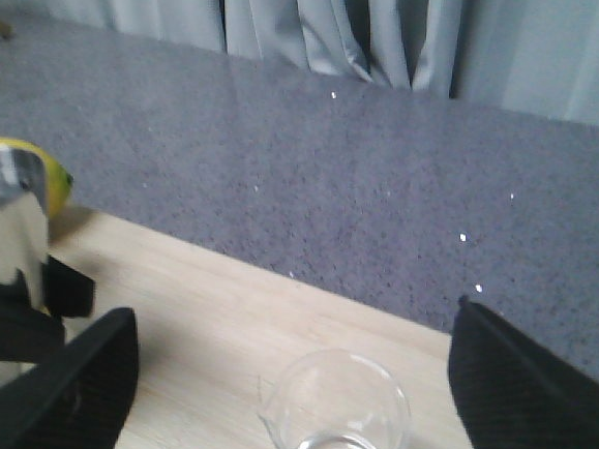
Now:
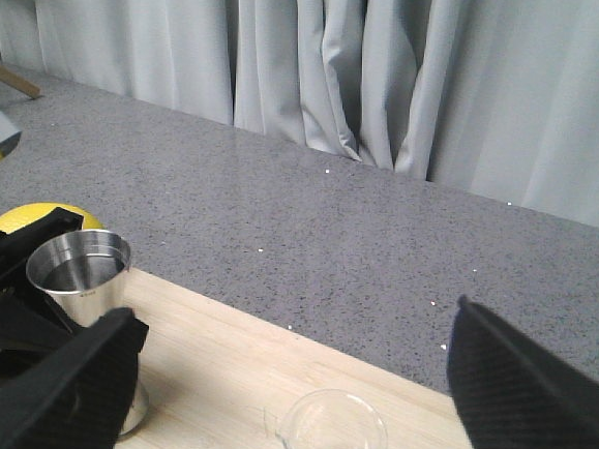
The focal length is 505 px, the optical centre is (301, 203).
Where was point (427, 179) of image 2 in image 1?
[451, 95]
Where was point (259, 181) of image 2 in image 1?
[255, 111]
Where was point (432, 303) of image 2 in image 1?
[462, 237]
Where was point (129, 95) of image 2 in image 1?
[110, 28]
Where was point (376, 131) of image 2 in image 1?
[388, 42]
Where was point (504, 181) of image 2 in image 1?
[543, 91]
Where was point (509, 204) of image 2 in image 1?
[550, 117]
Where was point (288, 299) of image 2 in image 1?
[288, 241]
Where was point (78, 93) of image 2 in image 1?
[54, 29]
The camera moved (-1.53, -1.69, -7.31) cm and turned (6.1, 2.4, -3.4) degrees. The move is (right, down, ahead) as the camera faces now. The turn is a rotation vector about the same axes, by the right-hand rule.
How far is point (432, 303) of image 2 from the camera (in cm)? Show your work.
Match in image 1: (462, 237)
Lens distortion: small
With the camera's turn undone = (462, 237) rotated by (-6.1, -2.4, 3.4) degrees = (437, 300)
Parallax in x = 437 − 432 = 5 px, too small to triangulate
Depth by eye ≈ 43.9 cm
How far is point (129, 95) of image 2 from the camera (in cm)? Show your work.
Match in image 1: (110, 28)
Lens distortion: small
With the camera's turn undone = (110, 28) rotated by (-6.1, -2.4, 3.4) degrees = (101, 73)
Parallax in x = 101 − 129 = -28 px
Pixels from centre = 101 − 301 = -200 px
Depth = (focal length × move right − pixels from centre × move ahead) ÷ parallax = (505 × (-1.53) − (-200) × (-7.31)) ÷ (-28) = (-772.65 − 1462) ÷ (-28) = -2234.65 ÷ (-28) = 79.8 cm
